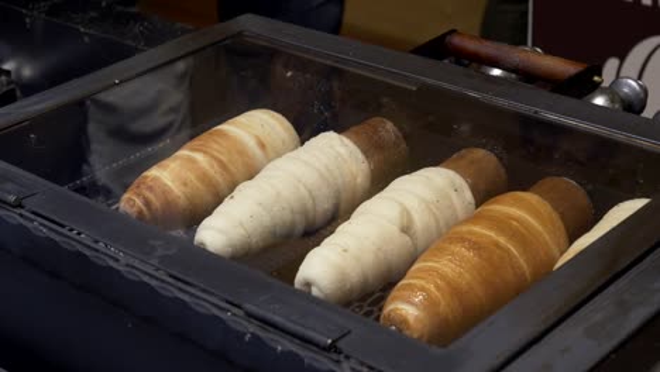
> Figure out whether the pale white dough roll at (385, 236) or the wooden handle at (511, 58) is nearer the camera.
pale white dough roll
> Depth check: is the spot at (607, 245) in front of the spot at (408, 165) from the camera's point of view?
yes
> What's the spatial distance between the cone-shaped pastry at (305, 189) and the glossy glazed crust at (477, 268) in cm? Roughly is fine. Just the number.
17
